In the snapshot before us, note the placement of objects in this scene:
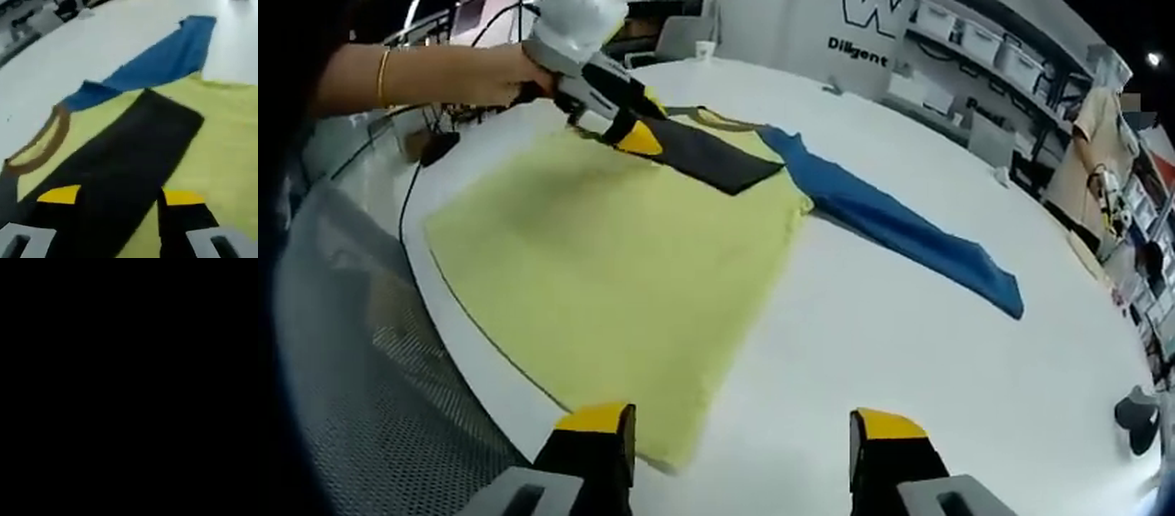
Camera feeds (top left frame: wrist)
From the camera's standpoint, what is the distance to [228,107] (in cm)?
18.0

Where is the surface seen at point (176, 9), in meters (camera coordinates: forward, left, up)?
(0.488, -0.169, 0.402)

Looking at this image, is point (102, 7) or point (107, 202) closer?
point (107, 202)

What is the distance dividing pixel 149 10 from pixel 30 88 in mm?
509

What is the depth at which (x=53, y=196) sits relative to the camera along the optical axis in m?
0.09

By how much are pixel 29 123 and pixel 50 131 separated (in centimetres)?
7.5

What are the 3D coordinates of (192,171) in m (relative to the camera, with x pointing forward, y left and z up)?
(0.148, -0.056, -0.039)

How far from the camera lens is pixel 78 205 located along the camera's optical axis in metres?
0.09

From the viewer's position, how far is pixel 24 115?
0.960ft

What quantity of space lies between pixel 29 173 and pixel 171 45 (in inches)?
12.16

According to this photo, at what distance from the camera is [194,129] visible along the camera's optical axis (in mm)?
175

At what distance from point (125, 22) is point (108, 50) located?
0.687 ft

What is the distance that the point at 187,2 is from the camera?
531 mm

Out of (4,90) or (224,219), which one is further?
(4,90)

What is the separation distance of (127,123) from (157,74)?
9.8cm

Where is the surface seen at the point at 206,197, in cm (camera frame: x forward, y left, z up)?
(12.9, -6.4, -5.8)

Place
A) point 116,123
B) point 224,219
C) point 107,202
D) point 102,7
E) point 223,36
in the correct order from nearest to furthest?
point 224,219 → point 107,202 → point 116,123 → point 223,36 → point 102,7

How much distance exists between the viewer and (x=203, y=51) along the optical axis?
0.27 meters

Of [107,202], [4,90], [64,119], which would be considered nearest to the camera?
[107,202]

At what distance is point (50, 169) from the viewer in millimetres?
188

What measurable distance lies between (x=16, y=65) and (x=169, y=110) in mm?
667

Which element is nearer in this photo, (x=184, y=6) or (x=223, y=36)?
(x=223, y=36)

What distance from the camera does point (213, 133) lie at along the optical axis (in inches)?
6.53
